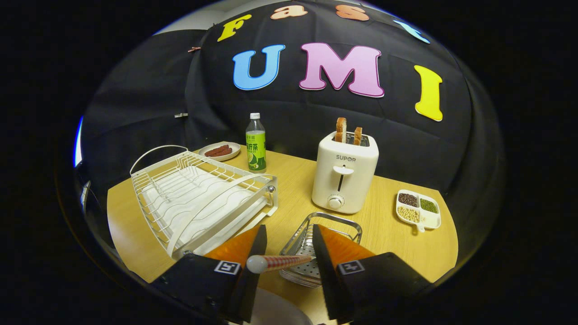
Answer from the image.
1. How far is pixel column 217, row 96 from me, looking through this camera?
28 inches
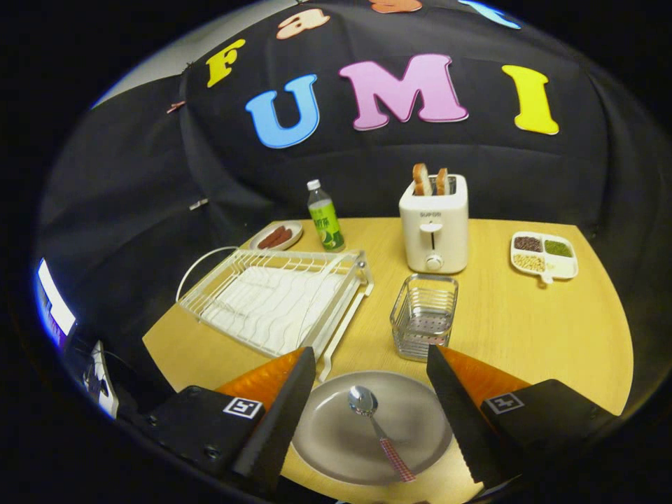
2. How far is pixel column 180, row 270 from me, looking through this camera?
39 inches
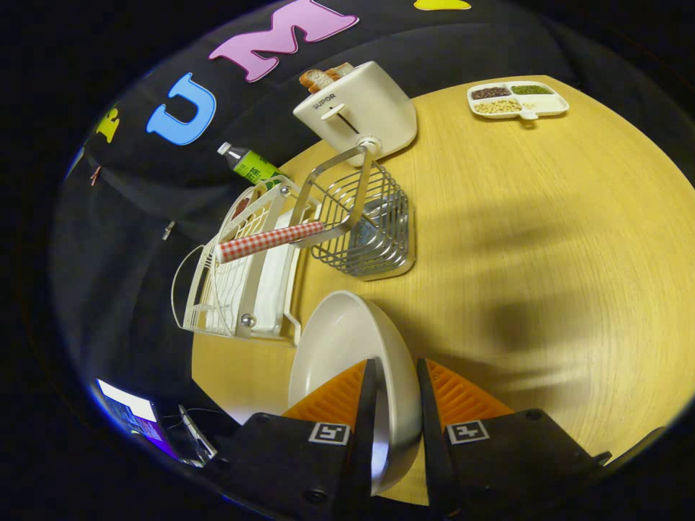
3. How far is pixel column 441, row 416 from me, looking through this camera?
3 inches
